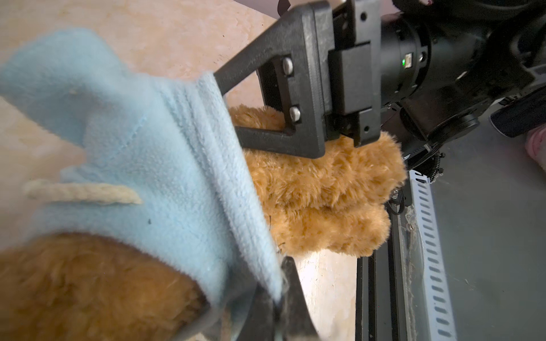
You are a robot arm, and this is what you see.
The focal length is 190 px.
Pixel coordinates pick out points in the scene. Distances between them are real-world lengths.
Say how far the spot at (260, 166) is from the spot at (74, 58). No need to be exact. The distance separating the spot at (260, 166) and the spot at (74, 58) is roughly 9 cm.
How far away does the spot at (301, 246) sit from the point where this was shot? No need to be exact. Looking through the camera, the spot at (301, 246) is about 12 cm away.
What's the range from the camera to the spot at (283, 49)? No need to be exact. The spot at (283, 49) lies at roughly 9 cm from the camera.
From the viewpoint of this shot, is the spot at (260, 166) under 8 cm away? no
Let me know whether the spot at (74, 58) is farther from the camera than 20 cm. no
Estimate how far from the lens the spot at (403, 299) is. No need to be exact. The spot at (403, 299) sits 24 cm from the camera.
